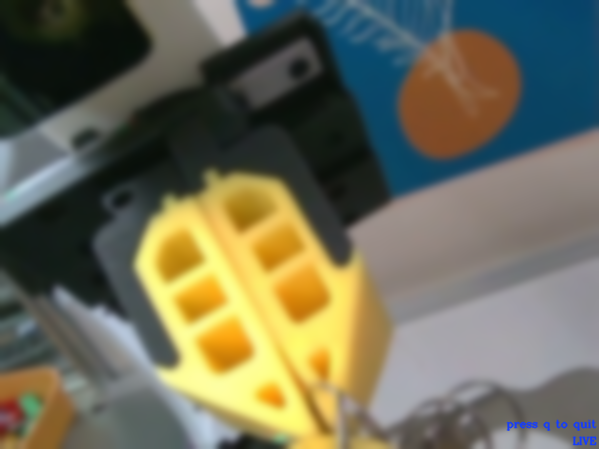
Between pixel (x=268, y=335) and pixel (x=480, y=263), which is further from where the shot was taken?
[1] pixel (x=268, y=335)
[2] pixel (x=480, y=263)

[2] pixel (x=480, y=263)

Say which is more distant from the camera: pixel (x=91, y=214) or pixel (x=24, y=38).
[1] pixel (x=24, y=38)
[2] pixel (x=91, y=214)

[2] pixel (x=91, y=214)

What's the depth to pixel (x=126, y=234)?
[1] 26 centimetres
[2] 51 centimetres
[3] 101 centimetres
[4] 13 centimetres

[4] 13 centimetres

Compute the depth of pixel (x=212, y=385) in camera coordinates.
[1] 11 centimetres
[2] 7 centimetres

[1] 11 centimetres

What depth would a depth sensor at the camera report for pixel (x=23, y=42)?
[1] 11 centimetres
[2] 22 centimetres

[1] 11 centimetres

